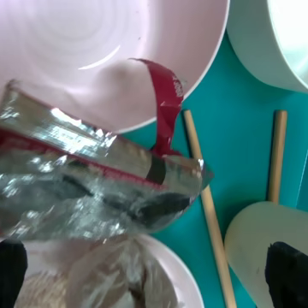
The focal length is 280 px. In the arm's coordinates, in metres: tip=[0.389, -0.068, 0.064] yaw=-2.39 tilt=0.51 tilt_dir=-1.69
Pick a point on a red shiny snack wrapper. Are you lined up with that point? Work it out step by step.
Red shiny snack wrapper: pixel (70, 181)
Going straight down, the gripper lands at: (128, 234)
Error right in the picture ≈ -0.024 m
Error up in the picture ≈ 0.026 m
Picture right, in the arm's axes = (cos(yaw), sin(yaw)) = (cos(-2.39), sin(-2.39)) = (-0.731, -0.683)
Picture up, in the arm's axes = (-sin(yaw), cos(yaw)) = (0.683, -0.731)
Move = error right × picture right + error up × picture up = -0.024 × (-0.731, -0.683) + 0.026 × (0.683, -0.731) = (0.035, -0.003) m
Target = tip + move = (0.389, -0.068) + (0.035, -0.003) = (0.424, -0.071) m
Distance to move = √(0.035² + (-0.003)²) = 0.035 m
Lined up (within 0.02 m)? 0.035 ≥ 0.02, so no
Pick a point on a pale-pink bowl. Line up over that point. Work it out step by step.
Pale-pink bowl: pixel (70, 51)
Going straight down, the gripper lands at: (128, 234)
Error right in the picture ≈ -0.014 m
Error up in the picture ≈ 0.077 m
Picture right, in the arm's axes = (cos(yaw), sin(yaw)) = (cos(-2.39), sin(-2.39)) = (-0.731, -0.683)
Picture up, in the arm's axes = (-sin(yaw), cos(yaw)) = (0.683, -0.731)
Move = error right × picture right + error up × picture up = -0.014 × (-0.731, -0.683) + 0.077 × (0.683, -0.731) = (0.063, -0.047) m
Target = tip + move = (0.389, -0.068) + (0.063, -0.047) = (0.452, -0.115) m
Distance to move = √(0.063² + (-0.047)²) = 0.079 m
Already lined up (within 0.02 m)? 0.079 ≥ 0.02, so no
